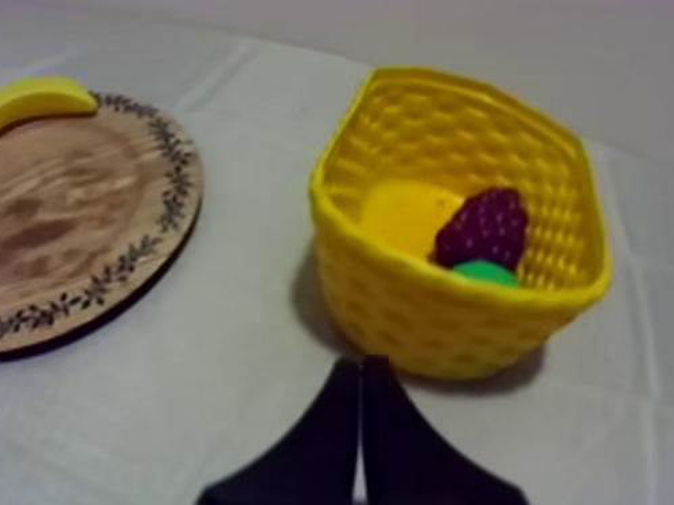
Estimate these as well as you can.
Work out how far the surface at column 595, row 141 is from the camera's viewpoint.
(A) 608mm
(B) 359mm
(A)
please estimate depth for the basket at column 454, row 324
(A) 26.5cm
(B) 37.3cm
(A)
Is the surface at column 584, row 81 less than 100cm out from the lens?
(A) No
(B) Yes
(B)
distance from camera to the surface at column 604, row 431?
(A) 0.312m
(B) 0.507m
(A)
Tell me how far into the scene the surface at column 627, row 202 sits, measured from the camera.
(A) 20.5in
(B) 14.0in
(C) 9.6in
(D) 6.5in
(A)
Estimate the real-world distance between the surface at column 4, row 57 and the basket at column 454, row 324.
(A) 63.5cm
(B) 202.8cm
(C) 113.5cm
(A)
